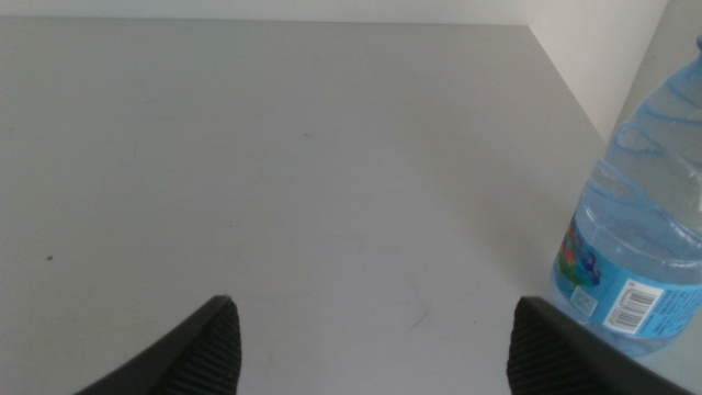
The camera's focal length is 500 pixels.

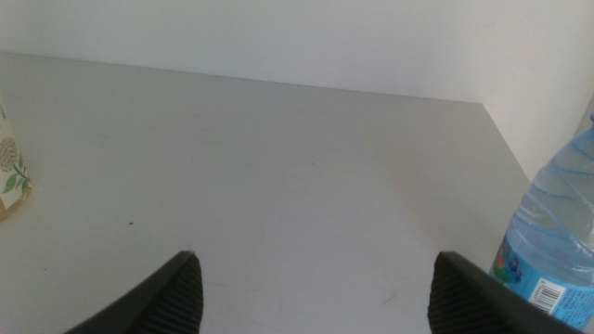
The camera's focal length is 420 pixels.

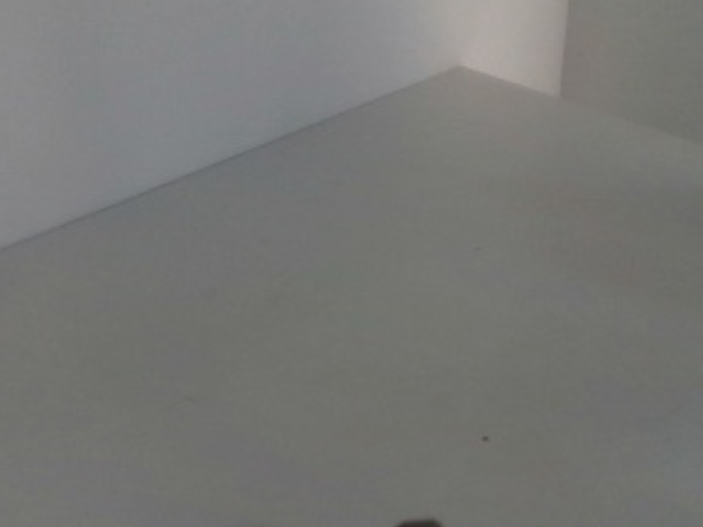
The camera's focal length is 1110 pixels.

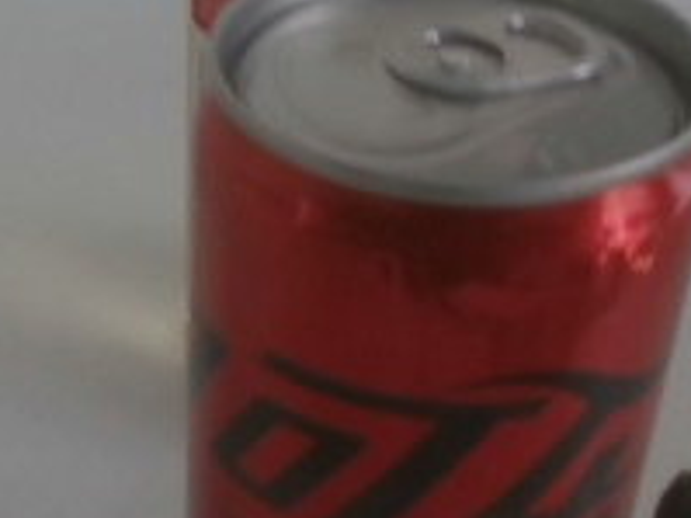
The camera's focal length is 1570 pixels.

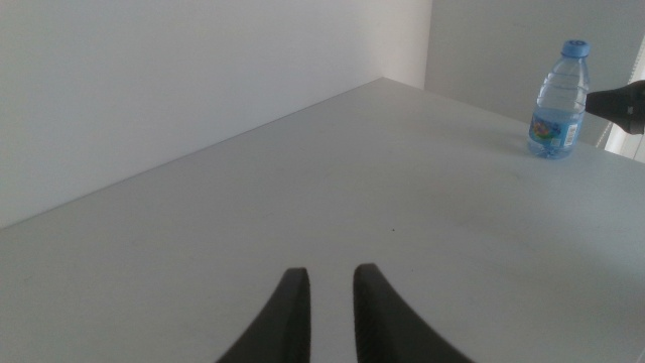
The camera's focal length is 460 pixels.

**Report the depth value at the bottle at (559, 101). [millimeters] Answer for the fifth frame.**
616 mm

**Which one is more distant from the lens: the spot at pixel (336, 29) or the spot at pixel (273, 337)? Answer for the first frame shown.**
the spot at pixel (336, 29)

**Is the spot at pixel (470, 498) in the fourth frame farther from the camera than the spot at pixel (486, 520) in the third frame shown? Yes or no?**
no

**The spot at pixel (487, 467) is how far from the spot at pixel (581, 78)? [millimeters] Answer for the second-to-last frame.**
44 mm

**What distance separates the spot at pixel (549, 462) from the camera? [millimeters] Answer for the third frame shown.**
535 mm

